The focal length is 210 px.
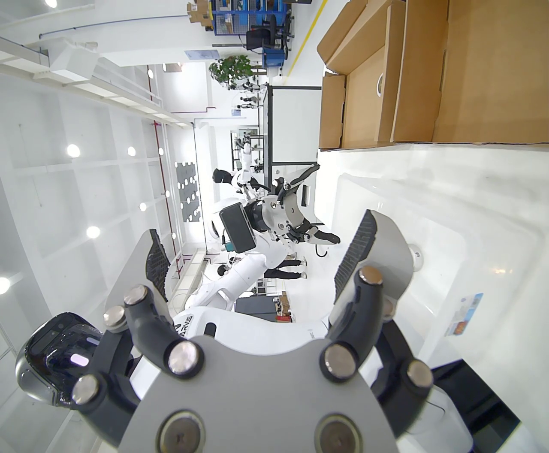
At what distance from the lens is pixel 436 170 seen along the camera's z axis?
11.70 inches

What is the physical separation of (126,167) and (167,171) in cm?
151.9

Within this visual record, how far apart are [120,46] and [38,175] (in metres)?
2.505

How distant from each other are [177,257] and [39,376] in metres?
7.178

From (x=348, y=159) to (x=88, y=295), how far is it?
5.160 m

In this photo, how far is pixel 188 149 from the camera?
6385 mm

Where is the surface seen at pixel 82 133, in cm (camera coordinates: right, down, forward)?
(-342.3, -168.0, 381.7)

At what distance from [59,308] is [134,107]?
14.337ft

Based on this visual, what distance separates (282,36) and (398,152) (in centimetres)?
444.6

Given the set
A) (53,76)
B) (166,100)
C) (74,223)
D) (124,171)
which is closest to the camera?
(53,76)

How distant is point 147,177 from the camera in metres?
5.712

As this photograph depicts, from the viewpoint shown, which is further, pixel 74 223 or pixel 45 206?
pixel 74 223

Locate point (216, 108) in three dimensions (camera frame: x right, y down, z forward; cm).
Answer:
(-135.8, -328.3, 593.8)

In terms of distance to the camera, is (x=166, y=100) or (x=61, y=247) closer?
(x=61, y=247)

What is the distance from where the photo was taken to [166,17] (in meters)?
3.166

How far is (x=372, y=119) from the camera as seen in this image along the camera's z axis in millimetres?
459

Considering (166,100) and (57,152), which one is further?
(166,100)

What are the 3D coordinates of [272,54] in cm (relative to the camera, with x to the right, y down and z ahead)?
(19.1, -316.9, 378.2)

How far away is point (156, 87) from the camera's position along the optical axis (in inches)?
216.00

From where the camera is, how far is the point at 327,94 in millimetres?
587

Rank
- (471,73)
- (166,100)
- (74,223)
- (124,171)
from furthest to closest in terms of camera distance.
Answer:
(166,100) > (124,171) > (74,223) > (471,73)

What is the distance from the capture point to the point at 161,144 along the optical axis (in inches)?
245.51

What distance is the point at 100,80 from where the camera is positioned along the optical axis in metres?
3.364
